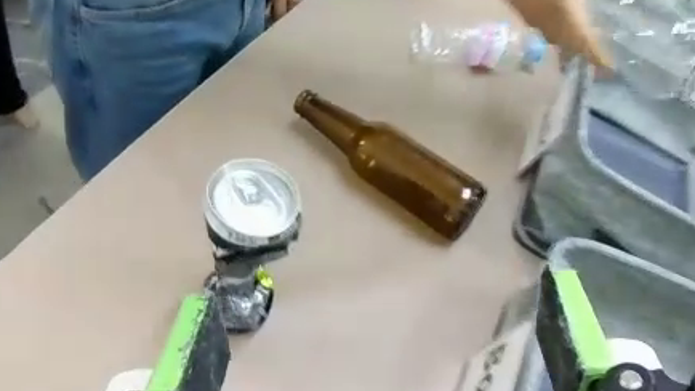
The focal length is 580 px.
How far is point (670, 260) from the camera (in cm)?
40.1
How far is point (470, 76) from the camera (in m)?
0.67
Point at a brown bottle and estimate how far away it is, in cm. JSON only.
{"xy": [388, 161], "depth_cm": 48.5}
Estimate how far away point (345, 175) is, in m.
0.52
